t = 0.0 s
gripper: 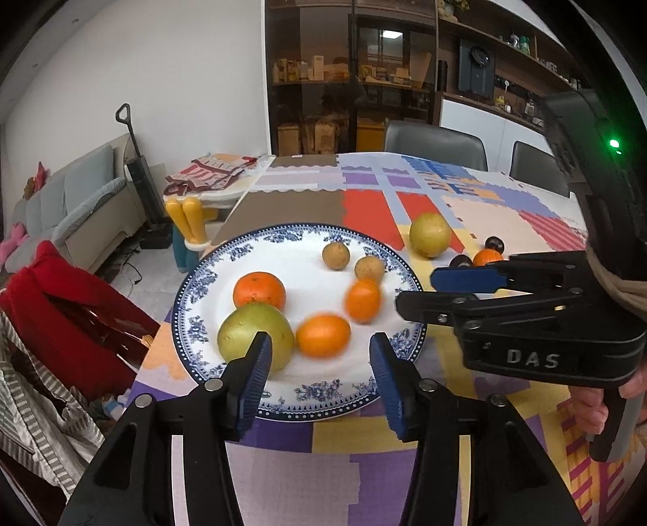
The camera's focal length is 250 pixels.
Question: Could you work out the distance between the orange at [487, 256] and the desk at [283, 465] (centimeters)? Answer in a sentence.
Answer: The real-world distance between the orange at [487, 256] and the desk at [283, 465] is approximately 25.6 centimeters.

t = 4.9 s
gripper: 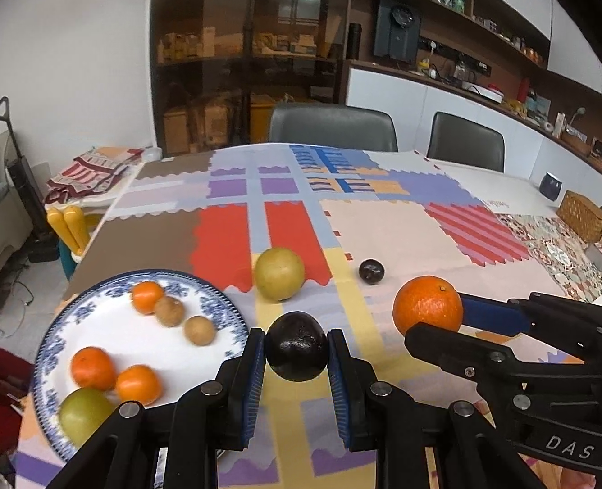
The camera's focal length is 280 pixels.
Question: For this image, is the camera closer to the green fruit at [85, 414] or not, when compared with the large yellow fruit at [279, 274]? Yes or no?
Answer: Yes

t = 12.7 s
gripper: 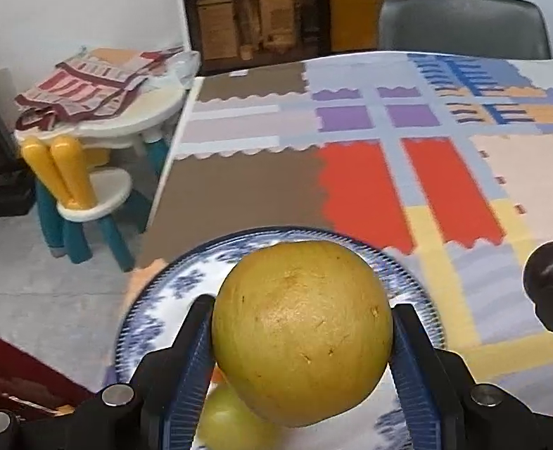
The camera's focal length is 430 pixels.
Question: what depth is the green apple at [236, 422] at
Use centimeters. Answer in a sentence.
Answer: The green apple at [236, 422] is at a depth of 20.0 centimeters.

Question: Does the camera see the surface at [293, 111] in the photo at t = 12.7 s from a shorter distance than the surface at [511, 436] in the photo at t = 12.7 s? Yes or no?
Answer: No

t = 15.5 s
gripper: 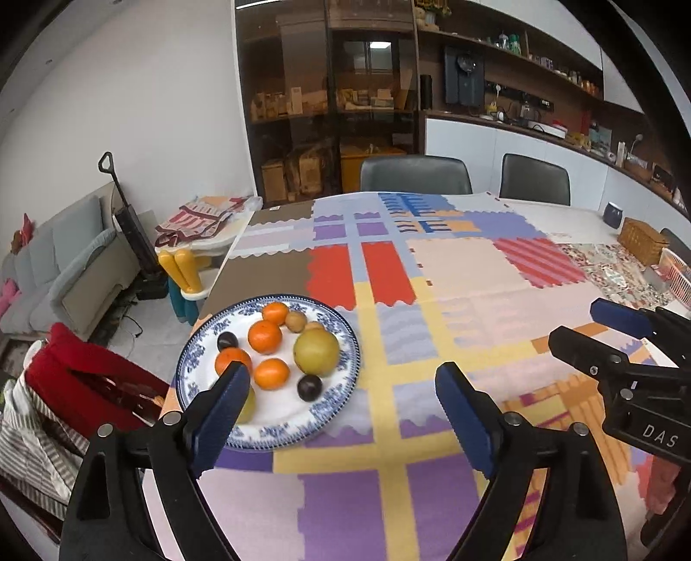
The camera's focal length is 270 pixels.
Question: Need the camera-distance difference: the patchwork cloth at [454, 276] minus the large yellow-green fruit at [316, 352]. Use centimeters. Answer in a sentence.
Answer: Subtracting the depth of the large yellow-green fruit at [316, 352] from that of the patchwork cloth at [454, 276] gives 14.4 centimeters.

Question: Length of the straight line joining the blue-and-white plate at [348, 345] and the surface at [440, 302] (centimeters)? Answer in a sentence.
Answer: From the blue-and-white plate at [348, 345] to the surface at [440, 302] it is 15.1 centimeters.

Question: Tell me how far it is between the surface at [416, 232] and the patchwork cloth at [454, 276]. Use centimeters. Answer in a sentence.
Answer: The Euclidean distance from the surface at [416, 232] to the patchwork cloth at [454, 276] measures 16.0 centimeters.

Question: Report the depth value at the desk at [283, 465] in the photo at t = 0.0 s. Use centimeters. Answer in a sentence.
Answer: The distance from the camera to the desk at [283, 465] in the photo at t = 0.0 s is 11.5 centimeters.

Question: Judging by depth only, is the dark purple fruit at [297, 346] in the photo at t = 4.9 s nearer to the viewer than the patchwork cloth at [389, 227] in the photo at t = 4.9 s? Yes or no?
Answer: Yes

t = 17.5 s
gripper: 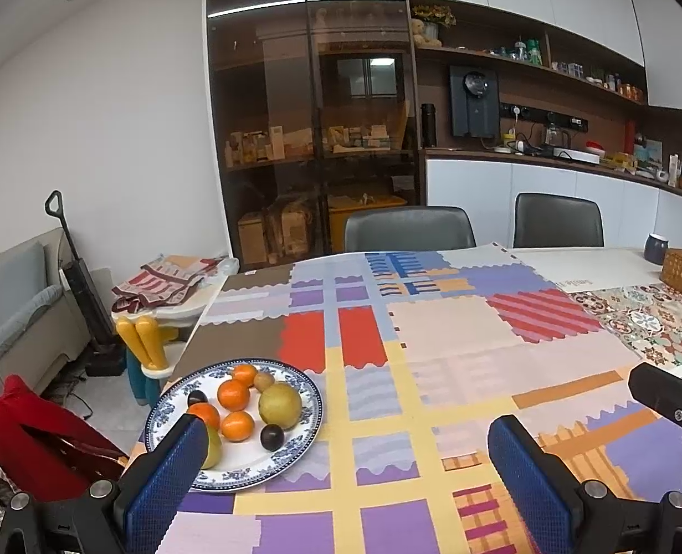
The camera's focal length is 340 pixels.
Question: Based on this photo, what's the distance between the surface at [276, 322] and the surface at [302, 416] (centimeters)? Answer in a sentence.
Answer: Measured in 3D, the distance from the surface at [276, 322] to the surface at [302, 416] is 25.0 centimeters.

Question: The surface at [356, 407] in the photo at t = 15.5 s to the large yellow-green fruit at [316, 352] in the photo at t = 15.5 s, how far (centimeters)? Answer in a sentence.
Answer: The vector from the surface at [356, 407] in the photo at t = 15.5 s to the large yellow-green fruit at [316, 352] in the photo at t = 15.5 s has a length of 6.7 centimeters.

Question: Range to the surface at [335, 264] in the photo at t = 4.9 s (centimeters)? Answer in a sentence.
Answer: By my estimate, the surface at [335, 264] in the photo at t = 4.9 s is 31.5 centimeters from the camera.

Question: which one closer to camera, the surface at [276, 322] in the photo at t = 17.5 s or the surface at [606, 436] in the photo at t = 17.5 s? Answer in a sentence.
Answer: From the camera's viewpoint, the closer of the surface at [276, 322] in the photo at t = 17.5 s and the surface at [606, 436] in the photo at t = 17.5 s is the surface at [606, 436] in the photo at t = 17.5 s.

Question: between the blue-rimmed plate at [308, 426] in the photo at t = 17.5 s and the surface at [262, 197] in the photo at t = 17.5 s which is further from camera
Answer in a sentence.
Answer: Between the blue-rimmed plate at [308, 426] in the photo at t = 17.5 s and the surface at [262, 197] in the photo at t = 17.5 s, the object deeper in the scene is the surface at [262, 197] in the photo at t = 17.5 s.

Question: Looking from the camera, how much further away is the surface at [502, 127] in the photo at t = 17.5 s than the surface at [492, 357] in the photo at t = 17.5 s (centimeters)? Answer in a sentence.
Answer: How much farther the surface at [502, 127] in the photo at t = 17.5 s is than the surface at [492, 357] in the photo at t = 17.5 s from the camera: 114.3 centimeters.

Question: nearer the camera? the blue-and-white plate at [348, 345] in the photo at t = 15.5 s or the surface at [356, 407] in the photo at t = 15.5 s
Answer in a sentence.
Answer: The nearer to the camera, of the blue-and-white plate at [348, 345] in the photo at t = 15.5 s and the surface at [356, 407] in the photo at t = 15.5 s, is the surface at [356, 407] in the photo at t = 15.5 s.

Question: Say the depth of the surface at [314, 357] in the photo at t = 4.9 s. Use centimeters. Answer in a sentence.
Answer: Along the camera's viewing axis, the surface at [314, 357] in the photo at t = 4.9 s is 10.5 centimeters out.

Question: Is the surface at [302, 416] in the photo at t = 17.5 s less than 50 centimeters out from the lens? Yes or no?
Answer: Yes

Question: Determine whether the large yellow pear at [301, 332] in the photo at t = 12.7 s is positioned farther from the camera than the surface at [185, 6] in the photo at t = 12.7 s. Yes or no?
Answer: No

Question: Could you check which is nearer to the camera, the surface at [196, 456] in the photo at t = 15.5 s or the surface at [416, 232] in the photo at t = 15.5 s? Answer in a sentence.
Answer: Of the surface at [196, 456] in the photo at t = 15.5 s and the surface at [416, 232] in the photo at t = 15.5 s, nearest the camera position is the surface at [196, 456] in the photo at t = 15.5 s.

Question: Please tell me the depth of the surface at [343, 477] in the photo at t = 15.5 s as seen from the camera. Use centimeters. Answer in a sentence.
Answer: The surface at [343, 477] in the photo at t = 15.5 s sits 18.9 centimeters from the camera.

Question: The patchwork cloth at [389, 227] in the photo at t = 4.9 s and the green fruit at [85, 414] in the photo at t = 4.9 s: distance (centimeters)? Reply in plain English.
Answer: Straight-line distance, the patchwork cloth at [389, 227] in the photo at t = 4.9 s to the green fruit at [85, 414] in the photo at t = 4.9 s: 41.0 centimeters.

